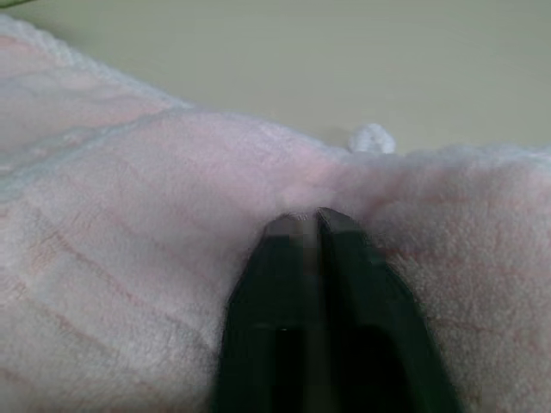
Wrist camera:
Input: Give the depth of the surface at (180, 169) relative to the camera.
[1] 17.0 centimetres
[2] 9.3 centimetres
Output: [2]
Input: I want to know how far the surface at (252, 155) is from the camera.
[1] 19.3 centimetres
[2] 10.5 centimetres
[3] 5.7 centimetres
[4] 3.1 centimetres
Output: [2]
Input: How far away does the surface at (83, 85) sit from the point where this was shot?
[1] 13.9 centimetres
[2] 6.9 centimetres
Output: [1]
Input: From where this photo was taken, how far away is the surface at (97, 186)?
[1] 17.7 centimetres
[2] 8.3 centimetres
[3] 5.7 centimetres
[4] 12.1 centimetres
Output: [2]
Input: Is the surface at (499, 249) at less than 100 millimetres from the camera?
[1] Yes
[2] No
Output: [1]
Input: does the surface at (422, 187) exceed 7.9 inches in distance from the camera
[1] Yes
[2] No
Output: [2]
